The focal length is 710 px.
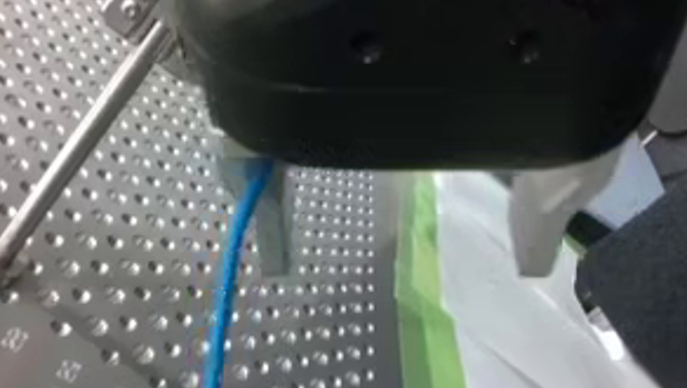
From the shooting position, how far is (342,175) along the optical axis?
1.762 ft

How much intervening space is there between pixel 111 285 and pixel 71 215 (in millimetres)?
40

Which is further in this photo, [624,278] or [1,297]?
[624,278]

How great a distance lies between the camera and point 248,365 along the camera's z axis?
0.994ft

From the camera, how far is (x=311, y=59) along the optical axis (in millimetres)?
87

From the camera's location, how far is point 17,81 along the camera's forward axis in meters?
0.345

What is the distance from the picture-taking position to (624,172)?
1.163 meters

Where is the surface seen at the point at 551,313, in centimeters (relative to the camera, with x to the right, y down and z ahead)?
(20.6, 11.9, 70.0)

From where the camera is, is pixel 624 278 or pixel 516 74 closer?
pixel 516 74

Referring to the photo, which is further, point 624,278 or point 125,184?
point 624,278

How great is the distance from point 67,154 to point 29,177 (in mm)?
83

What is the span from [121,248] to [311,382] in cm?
10.5

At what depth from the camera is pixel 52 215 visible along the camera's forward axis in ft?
0.960

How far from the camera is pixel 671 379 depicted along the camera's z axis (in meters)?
0.741

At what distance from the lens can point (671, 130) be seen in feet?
4.245

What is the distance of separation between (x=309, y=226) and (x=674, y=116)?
1.061 m

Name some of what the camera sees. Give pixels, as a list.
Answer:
- blue cable (224, 325)

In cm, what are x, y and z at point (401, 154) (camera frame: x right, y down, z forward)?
(0.8, -0.6, 10.1)
